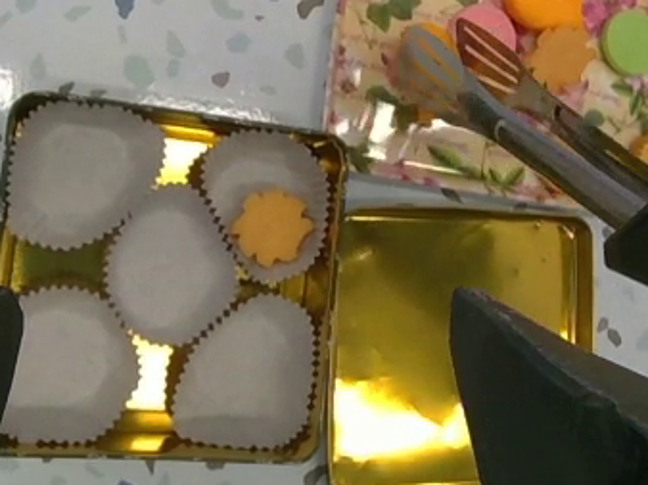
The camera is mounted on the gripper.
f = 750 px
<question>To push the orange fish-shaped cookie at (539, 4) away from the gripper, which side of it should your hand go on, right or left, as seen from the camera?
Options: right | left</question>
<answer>left</answer>
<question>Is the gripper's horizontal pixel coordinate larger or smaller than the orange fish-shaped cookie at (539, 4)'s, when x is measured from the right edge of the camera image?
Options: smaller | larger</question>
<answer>larger</answer>
